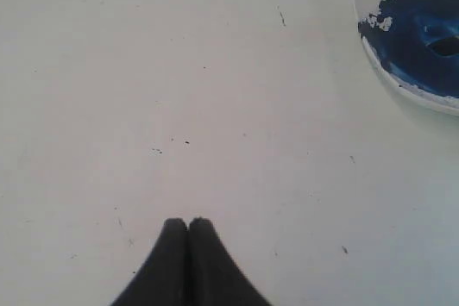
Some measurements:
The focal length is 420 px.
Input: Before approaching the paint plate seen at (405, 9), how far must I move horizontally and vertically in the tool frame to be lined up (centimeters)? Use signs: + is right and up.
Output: (21.6, 4.1)
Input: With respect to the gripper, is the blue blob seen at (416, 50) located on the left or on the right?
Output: right
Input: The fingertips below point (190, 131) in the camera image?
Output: yes
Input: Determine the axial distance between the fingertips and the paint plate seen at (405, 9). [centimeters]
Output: 33.1
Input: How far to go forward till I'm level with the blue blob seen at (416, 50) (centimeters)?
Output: 27.1
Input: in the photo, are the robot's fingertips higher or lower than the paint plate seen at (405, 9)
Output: lower
